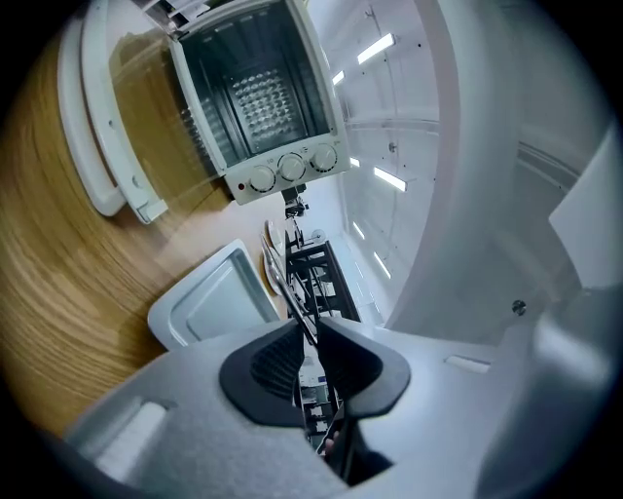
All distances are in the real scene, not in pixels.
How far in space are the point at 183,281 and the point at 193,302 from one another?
0.037 metres

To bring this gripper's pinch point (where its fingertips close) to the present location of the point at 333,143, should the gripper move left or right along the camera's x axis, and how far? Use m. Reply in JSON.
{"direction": "right", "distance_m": 0.037}

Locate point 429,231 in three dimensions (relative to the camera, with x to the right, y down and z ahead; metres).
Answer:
(1.424, -0.193, 1.466)

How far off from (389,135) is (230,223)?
4364 mm

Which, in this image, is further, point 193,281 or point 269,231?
point 269,231

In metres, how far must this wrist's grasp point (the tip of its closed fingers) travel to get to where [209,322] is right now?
0.155

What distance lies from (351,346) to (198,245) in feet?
0.731

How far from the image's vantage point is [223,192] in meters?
0.285

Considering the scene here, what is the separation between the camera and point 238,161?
0.260 metres

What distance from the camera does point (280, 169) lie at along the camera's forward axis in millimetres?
260

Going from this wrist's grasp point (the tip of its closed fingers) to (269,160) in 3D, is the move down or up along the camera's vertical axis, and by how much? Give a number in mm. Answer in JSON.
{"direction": "up", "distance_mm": 220}

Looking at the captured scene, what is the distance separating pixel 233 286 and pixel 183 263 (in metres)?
0.105

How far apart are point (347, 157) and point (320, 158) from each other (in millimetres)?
55

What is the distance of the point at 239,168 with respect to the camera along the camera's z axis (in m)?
0.252

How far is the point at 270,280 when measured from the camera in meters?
0.394

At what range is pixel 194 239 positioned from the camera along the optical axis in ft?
0.581

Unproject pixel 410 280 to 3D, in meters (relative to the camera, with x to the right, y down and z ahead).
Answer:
(1.659, 0.539, 2.136)

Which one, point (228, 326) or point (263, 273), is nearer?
point (228, 326)

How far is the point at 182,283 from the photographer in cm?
12.5

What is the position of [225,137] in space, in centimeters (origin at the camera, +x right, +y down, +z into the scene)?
(-17.2, -22.4, 23.4)

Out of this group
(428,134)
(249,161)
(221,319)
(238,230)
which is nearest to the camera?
(221,319)

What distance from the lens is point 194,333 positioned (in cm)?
12.9

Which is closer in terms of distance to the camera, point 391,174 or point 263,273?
point 263,273

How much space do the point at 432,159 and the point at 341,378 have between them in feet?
11.982

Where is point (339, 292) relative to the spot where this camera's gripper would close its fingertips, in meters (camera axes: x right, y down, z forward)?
(0.194, 0.259, 0.870)

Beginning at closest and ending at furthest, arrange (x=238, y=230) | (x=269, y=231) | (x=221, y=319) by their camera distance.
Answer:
(x=221, y=319) < (x=238, y=230) < (x=269, y=231)

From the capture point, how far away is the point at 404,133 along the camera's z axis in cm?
243.7
